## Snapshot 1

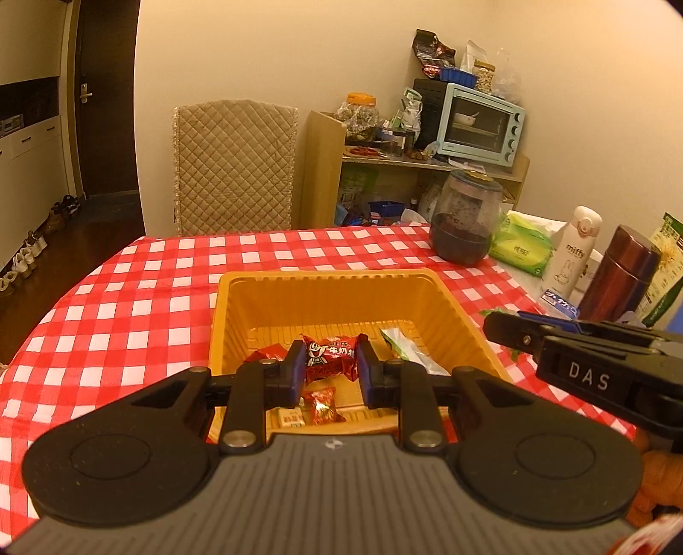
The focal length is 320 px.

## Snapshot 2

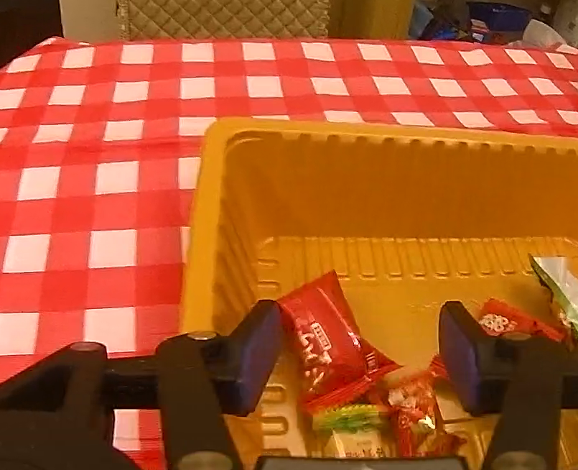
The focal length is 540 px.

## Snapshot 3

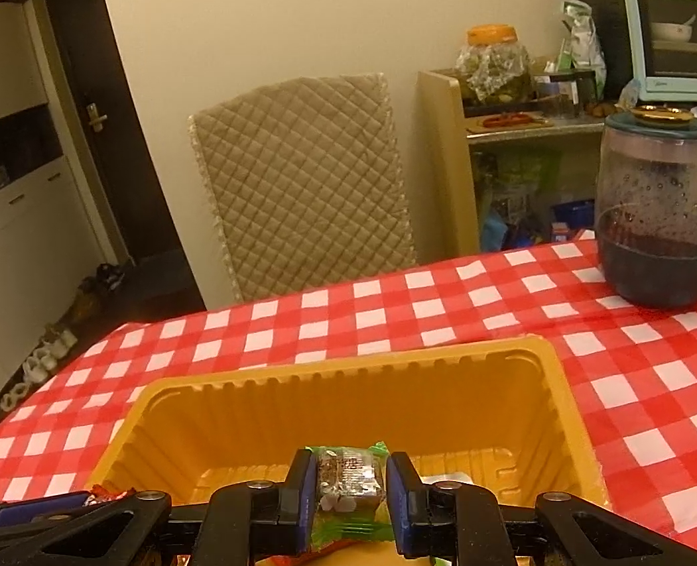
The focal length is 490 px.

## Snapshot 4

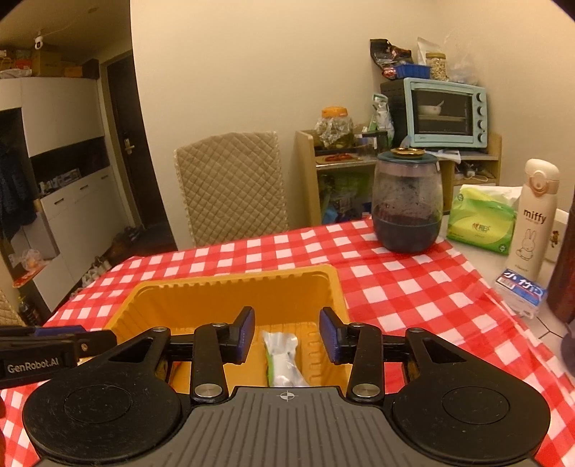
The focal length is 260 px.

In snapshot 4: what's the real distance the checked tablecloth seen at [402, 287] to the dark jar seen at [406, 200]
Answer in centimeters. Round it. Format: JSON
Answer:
{"result_cm": 13}
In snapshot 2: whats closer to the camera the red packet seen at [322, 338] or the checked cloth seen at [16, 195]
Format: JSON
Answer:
{"result": "red packet"}
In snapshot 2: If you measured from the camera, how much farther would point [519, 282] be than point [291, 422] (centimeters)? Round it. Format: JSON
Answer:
{"result_cm": 6}
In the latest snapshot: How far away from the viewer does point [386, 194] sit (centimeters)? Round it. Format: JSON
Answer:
{"result_cm": 40}
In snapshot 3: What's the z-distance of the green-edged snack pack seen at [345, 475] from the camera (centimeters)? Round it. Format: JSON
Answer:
{"result_cm": 13}
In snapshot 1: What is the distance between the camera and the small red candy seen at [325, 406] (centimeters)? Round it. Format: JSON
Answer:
{"result_cm": 28}
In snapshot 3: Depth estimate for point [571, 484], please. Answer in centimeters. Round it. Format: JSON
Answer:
{"result_cm": 19}
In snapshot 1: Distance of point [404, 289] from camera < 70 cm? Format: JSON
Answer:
{"result": true}
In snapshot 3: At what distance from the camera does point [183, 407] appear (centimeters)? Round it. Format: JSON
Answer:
{"result_cm": 32}
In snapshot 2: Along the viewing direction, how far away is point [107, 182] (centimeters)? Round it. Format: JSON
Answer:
{"result_cm": 34}
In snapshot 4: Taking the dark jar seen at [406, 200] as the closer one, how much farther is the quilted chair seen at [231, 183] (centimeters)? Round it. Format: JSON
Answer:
{"result_cm": 68}
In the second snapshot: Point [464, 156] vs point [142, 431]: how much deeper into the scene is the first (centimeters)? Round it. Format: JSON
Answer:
{"result_cm": 7}
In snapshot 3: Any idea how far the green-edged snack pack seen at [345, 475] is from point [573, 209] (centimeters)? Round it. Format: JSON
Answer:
{"result_cm": 117}
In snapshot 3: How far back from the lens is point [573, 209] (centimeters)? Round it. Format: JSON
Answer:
{"result_cm": 113}
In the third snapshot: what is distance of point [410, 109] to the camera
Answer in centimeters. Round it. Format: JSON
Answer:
{"result_cm": 120}
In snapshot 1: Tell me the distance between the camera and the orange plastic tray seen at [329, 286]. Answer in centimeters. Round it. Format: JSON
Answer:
{"result_cm": 38}
